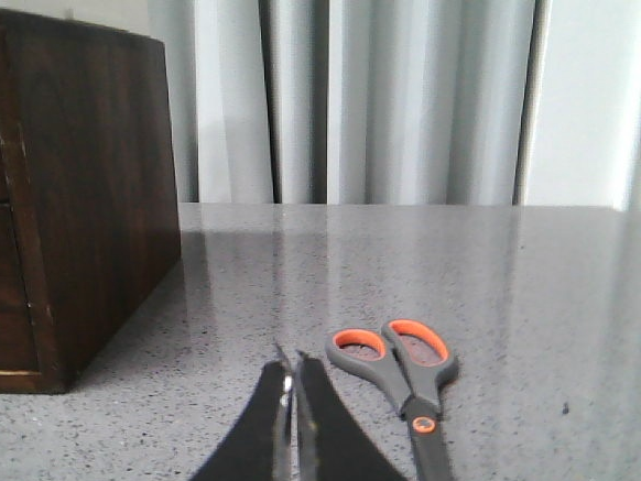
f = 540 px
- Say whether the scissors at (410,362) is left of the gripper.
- No
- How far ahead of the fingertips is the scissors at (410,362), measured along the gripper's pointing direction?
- 180 mm
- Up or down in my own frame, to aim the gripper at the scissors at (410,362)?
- Down
